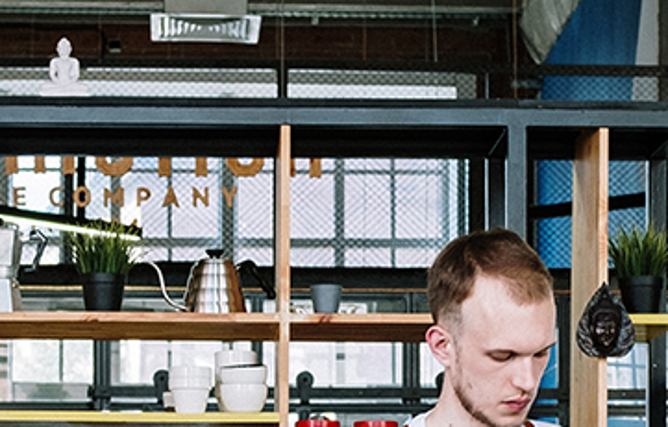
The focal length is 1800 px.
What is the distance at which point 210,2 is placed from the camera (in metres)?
8.84

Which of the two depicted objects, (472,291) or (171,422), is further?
(171,422)

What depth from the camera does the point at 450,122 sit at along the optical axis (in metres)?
5.09

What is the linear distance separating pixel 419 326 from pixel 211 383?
669 millimetres

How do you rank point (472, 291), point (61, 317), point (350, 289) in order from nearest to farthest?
point (472, 291) → point (61, 317) → point (350, 289)

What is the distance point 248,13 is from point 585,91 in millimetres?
1926

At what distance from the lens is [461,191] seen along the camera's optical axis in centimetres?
1117

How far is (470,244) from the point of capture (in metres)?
2.62

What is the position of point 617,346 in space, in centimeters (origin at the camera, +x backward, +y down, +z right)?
(-455, 33, 71)

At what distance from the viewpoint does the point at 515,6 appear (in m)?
11.3

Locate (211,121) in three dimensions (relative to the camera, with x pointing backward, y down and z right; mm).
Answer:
(-5082, -262, -346)

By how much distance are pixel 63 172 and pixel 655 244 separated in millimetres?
5529

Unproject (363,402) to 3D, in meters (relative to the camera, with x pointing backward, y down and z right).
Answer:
(-10.19, 1.06, 0.17)

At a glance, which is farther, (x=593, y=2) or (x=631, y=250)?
(x=593, y=2)

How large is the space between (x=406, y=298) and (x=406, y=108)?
17.3 feet

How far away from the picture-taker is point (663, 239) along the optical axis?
5.32 metres

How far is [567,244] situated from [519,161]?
5.56m

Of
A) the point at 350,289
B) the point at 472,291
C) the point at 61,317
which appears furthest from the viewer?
the point at 350,289

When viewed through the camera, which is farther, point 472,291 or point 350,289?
point 350,289

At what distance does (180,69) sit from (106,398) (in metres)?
2.30

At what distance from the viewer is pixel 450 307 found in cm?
259

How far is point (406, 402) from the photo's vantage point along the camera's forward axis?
10267 mm

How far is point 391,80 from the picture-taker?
38.6 feet
